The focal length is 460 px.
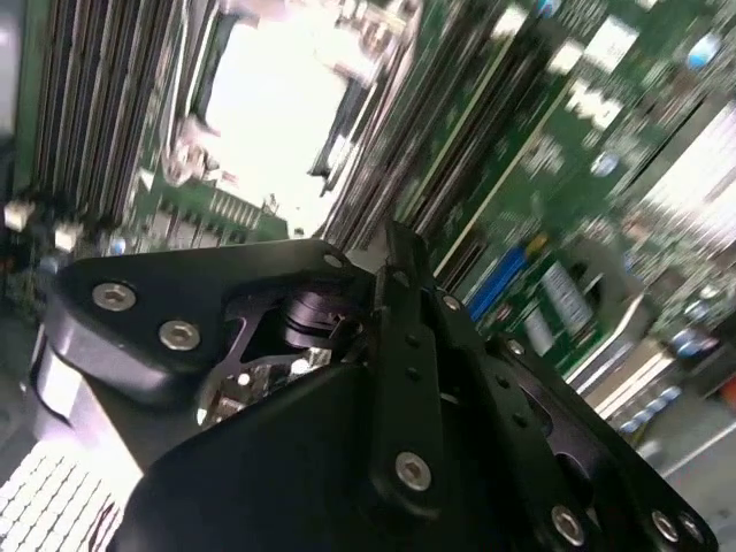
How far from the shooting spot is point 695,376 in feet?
0.683

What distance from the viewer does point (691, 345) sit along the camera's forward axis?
20.7cm

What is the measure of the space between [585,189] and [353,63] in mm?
102

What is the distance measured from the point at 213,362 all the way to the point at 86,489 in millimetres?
167

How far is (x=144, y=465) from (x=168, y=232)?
0.504 ft

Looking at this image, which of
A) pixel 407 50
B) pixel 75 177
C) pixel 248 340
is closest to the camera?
pixel 248 340

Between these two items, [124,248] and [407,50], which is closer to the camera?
[407,50]

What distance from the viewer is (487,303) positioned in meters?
0.199

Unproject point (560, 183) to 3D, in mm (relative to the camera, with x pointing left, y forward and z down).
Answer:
(-77, 179, -36)

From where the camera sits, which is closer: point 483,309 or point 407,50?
point 407,50

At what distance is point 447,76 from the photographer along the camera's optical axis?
160mm

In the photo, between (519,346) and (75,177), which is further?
(75,177)

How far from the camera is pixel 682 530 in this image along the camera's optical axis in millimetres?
79

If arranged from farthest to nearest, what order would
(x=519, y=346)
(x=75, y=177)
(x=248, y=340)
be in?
(x=75, y=177), (x=519, y=346), (x=248, y=340)

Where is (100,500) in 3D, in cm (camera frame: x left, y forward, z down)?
(11.0, 18.6, 9.4)

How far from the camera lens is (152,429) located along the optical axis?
0.220 feet

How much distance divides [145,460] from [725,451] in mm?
245

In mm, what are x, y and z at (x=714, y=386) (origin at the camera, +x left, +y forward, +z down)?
(-155, 200, 50)

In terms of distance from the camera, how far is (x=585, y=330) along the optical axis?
0.449ft

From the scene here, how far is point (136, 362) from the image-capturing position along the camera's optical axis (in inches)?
2.55

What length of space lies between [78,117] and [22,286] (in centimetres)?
10.0

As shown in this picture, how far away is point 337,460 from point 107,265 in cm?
5.0

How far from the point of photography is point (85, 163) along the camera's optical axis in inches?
7.21
